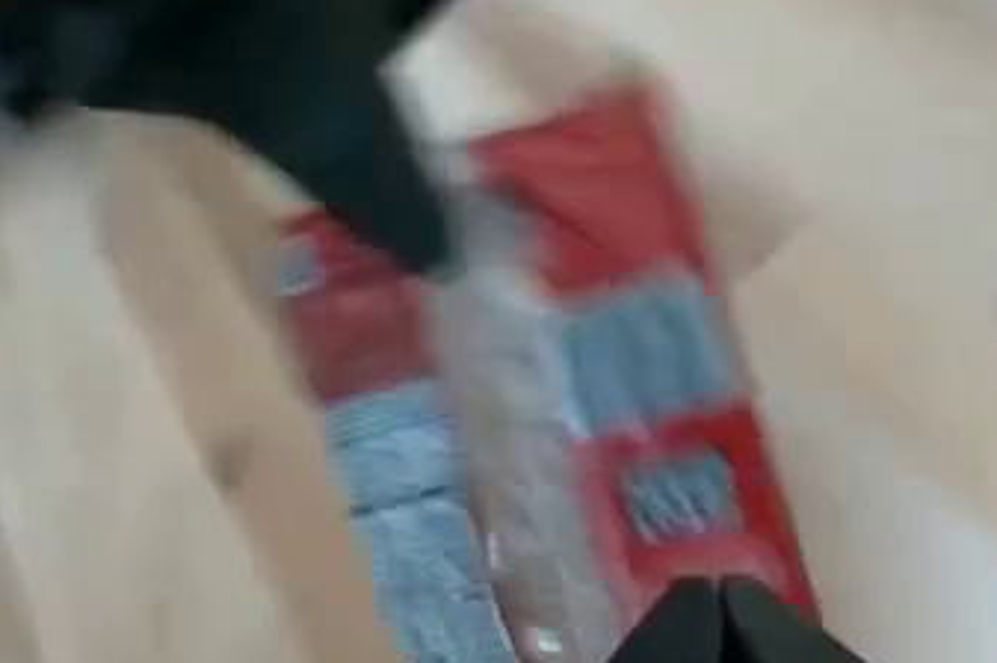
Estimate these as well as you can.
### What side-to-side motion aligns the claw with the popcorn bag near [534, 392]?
left: 1.1 in

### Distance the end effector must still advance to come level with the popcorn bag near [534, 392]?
approximately 3.5 in

